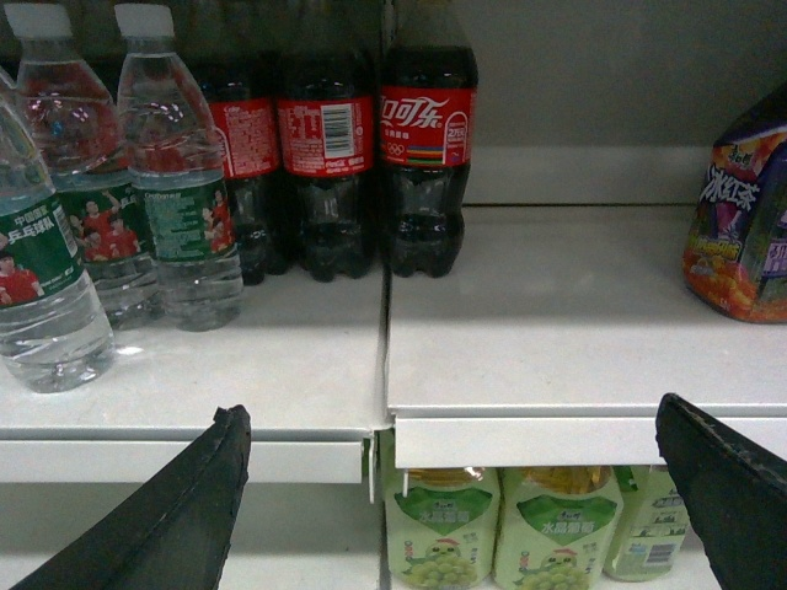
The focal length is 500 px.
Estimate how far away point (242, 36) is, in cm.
42.2
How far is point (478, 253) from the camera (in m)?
0.486
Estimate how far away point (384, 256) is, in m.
0.453
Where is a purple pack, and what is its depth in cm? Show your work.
Position in the image: (738, 220)
Endpoints: (734, 123), (734, 318)
Apparent size = 318 - 123 = 195 px
True size: about 14.7 cm
Depth = focal length * true size / apparent size = 500 * 14.7 / 195 = 37.7 cm
